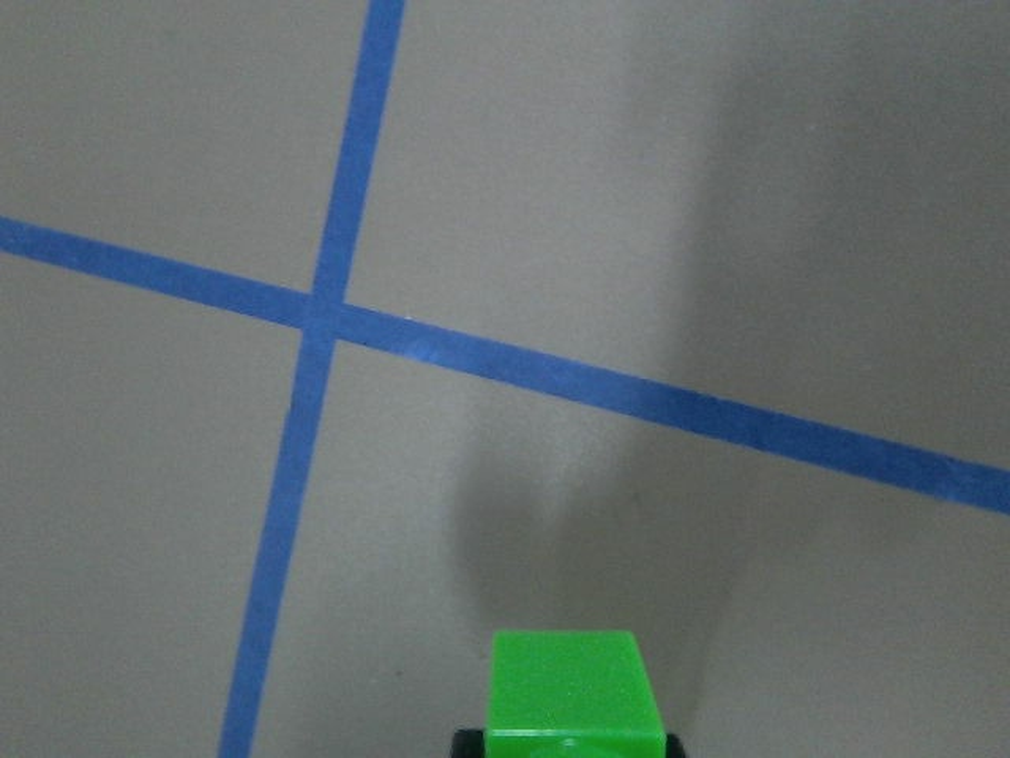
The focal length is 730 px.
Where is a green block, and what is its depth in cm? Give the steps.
Pixel: (568, 687)
Opposite edges: (490, 694), (654, 694)
Apparent size = 654 - 490 = 164 px
True size ~ 3.0 cm
Depth = focal length * true size / apparent size = 730 * 3.0 / 164 = 13.4 cm
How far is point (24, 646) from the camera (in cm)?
22.4
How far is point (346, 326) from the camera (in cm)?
19.7
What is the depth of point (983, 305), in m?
0.166
